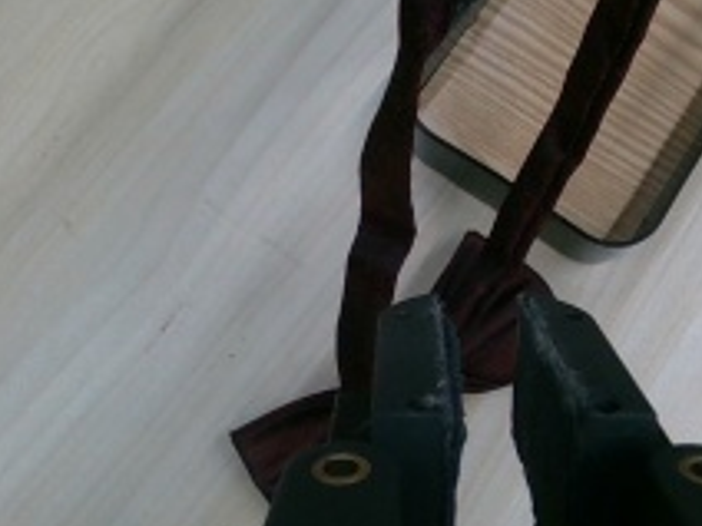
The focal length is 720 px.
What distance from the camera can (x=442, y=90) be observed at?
268 millimetres

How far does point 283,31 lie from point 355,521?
0.820 ft

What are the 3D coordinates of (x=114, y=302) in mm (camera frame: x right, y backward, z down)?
(-84, -266, 15)

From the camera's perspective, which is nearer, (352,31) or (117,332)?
(117,332)

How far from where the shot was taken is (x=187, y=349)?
0.261m

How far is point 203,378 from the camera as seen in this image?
0.259 meters

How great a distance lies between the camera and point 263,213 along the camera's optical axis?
0.271m

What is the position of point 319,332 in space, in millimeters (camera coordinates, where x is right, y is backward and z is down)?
(-11, -260, 25)

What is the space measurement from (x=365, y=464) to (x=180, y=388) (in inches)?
7.72

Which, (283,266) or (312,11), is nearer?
(283,266)

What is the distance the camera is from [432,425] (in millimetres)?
79

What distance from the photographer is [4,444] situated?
25.7cm

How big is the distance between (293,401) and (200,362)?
3.6 centimetres

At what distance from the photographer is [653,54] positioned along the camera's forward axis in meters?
0.270

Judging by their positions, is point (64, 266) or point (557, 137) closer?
point (557, 137)

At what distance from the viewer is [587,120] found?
0.602 feet

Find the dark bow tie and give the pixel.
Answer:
(471, 302)

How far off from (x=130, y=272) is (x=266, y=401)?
0.068 m
